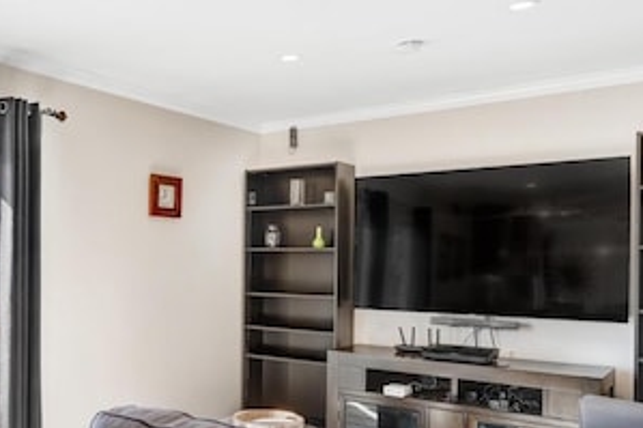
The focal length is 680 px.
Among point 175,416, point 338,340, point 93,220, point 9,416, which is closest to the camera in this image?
point 175,416

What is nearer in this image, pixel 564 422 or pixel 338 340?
pixel 564 422

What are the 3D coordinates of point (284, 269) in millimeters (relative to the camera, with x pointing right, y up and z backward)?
(-312, -455, -5558)

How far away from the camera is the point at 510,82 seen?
4.64 meters

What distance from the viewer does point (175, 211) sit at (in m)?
4.60

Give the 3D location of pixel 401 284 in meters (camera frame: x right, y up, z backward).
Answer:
(0.52, -0.50, -4.87)

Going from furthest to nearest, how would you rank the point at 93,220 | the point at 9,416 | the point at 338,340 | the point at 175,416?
the point at 338,340, the point at 93,220, the point at 9,416, the point at 175,416

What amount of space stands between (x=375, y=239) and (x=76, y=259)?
2136 mm

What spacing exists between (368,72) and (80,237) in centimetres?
197

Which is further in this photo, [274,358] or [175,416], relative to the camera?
[274,358]

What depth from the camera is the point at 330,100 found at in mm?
4947

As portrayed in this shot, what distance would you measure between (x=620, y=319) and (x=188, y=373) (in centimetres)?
268

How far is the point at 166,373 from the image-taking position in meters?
4.50

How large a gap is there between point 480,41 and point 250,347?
9.20 ft

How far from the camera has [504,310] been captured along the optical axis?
179 inches

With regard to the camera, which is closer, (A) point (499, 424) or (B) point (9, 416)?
(B) point (9, 416)

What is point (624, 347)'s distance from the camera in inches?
173

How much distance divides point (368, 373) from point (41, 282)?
226 cm

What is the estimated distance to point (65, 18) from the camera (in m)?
3.09

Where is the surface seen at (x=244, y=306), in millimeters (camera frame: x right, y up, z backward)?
(-618, -730, -5339)

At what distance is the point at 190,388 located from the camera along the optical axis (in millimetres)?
4718

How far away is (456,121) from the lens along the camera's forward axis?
16.3 ft

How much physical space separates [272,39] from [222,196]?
1.81 metres
